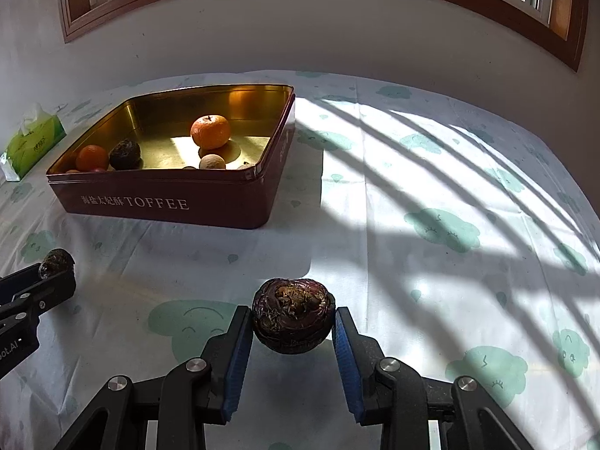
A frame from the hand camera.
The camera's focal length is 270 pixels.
Question: Taking image rows numbered from the top, is the row of the dark shrivelled fruit at (294,312) minus the row of the orange at (93,157) positive or negative?
Answer: positive

Question: Coming at the orange at (93,157) from the same side as the dark shrivelled fruit at (294,312): is that the right or left in the camera image?
Answer: right

Question: Reading the image from right to left, which do you come to first, the orange at (93,157) or the dark shrivelled fruit at (294,312)?
Answer: the dark shrivelled fruit

Question: A laser rangefinder at the camera fires one pulse that strikes both the orange at (93,157) and the dark shrivelled fruit at (294,312). Does the reflection off the orange at (93,157) come back later?
Answer: yes

